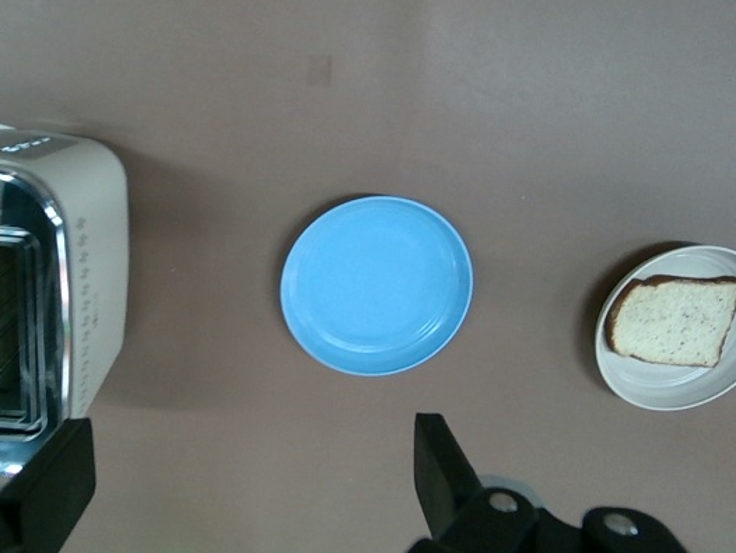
Input: What planar move lines the claw up with the toaster located at (23, 209), no forward motion? No need to be exact.
Output: Translate 0.17 meters left and 0.05 meters up.
Input: Is the blue plate located at (377, 273) on the left or right of the gripper as seen in the photo?
Output: Looks like right.
Input: What's the along-axis gap between the gripper tips and the toaster located at (23, 209)? No need to be exact.
Output: 0.20 meters in the pointing direction.
Input: How far into the scene is the blue plate located at (377, 273), counting from the camera? No need to be exact.
Output: 0.57 meters from the camera.
